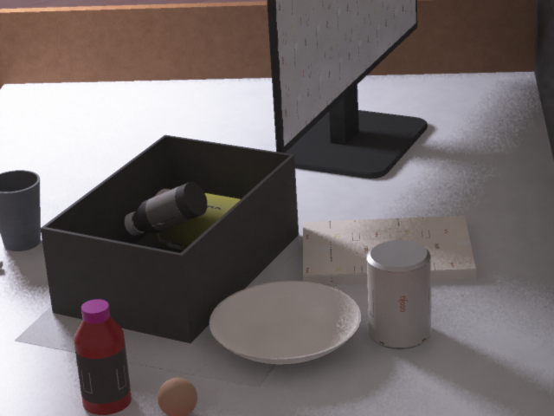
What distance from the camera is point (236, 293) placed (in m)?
1.78

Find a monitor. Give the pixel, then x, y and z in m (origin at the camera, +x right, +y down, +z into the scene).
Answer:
[328, 79], at (0.074, -0.185, 2.091)

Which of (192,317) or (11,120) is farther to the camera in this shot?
(11,120)

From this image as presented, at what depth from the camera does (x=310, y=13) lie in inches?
78.64

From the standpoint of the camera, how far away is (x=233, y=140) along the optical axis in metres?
2.28

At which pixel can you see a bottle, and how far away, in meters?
(101, 360), 1.588 meters

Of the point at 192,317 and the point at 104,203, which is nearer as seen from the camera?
the point at 192,317

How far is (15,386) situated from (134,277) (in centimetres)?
18.9

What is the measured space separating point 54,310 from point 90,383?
24.3 cm

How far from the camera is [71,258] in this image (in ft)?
5.82

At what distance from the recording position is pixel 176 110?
7.892ft

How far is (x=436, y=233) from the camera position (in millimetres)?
1931

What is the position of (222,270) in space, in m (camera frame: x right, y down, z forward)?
(-0.068, 0.077, 1.789)

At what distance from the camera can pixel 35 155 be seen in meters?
2.27

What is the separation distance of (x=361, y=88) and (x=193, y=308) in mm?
814

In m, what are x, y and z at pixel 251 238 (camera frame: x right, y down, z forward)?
(-0.033, 0.039, 1.850)

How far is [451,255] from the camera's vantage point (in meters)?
1.88

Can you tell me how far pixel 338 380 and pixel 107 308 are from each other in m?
0.28
